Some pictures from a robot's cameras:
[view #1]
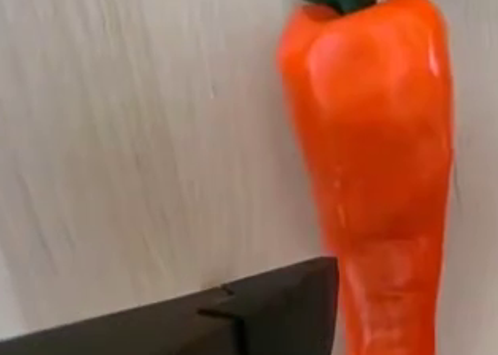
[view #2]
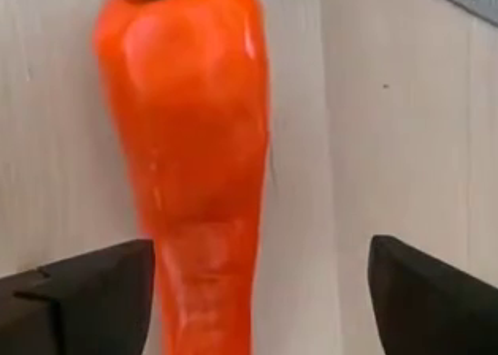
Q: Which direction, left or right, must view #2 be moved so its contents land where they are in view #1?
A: right
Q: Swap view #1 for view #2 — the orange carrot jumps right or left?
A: left
